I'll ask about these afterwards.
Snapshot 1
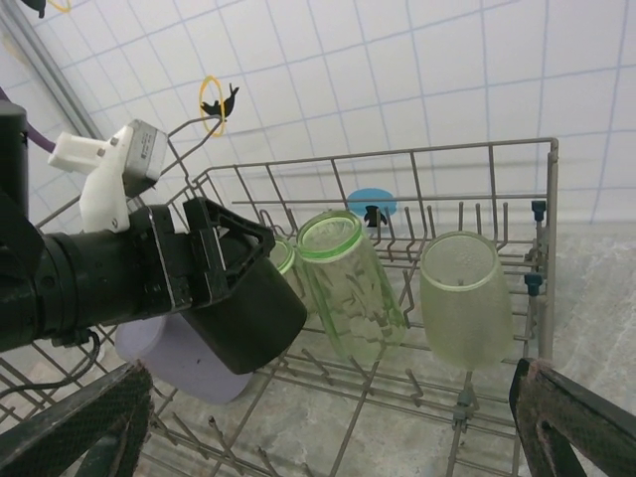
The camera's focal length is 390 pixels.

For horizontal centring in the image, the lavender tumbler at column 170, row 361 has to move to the right.
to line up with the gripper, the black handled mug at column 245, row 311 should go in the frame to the right.
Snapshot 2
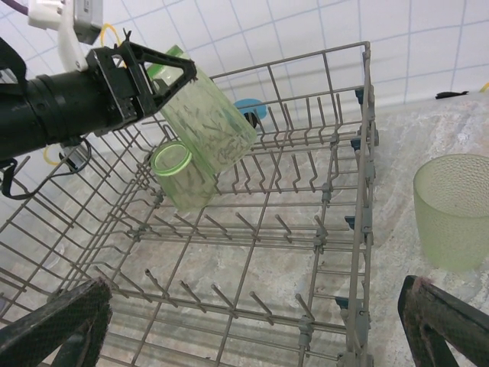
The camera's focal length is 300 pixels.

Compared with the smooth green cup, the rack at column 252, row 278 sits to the left in the photo.
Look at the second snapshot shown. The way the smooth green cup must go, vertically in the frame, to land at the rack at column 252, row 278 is down.
